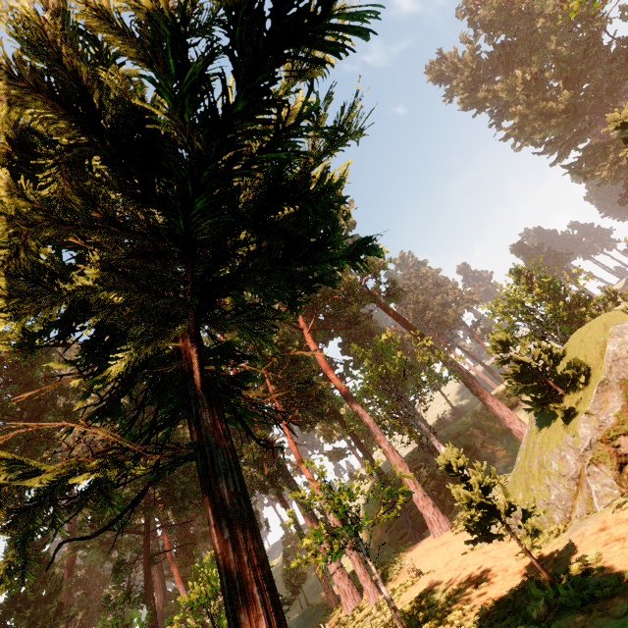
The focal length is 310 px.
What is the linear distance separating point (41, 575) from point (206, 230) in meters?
50.7

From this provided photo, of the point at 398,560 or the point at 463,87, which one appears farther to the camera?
the point at 463,87

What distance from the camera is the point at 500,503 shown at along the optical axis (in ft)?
27.1

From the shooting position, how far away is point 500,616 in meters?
7.84

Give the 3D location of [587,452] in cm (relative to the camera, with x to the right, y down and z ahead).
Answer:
(912, 464, 1048)

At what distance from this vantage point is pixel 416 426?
2991 centimetres

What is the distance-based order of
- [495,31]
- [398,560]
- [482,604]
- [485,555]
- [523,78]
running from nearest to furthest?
1. [482,604]
2. [485,555]
3. [398,560]
4. [523,78]
5. [495,31]

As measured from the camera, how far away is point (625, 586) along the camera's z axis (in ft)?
17.8

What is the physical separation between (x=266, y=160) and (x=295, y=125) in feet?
0.91

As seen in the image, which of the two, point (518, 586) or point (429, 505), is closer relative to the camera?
point (518, 586)

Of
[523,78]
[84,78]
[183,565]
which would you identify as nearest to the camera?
[84,78]

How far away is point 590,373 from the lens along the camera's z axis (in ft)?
39.1

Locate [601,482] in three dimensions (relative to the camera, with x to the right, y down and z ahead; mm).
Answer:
(9112, 5343, 9969)

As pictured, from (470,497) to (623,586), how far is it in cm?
323

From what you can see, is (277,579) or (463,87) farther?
(463,87)

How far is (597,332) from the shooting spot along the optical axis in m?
13.1

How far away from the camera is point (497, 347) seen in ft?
46.7

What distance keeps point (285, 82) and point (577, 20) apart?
249 ft

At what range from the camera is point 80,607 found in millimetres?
48156

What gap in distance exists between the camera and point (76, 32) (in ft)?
5.71

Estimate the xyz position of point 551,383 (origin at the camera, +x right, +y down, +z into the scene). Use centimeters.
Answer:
(989, 288, 1305)

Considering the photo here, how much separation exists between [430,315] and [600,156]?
3967cm

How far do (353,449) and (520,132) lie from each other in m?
67.5
